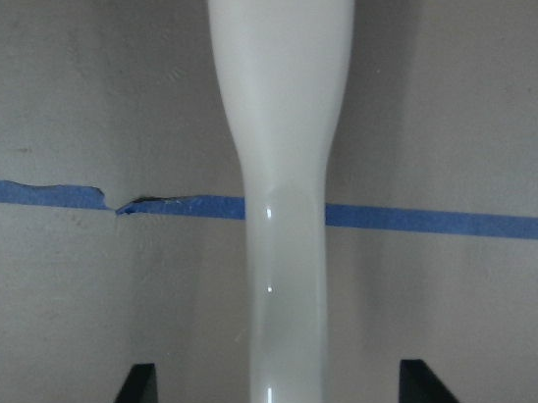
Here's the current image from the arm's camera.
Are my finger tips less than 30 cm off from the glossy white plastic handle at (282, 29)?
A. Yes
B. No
A
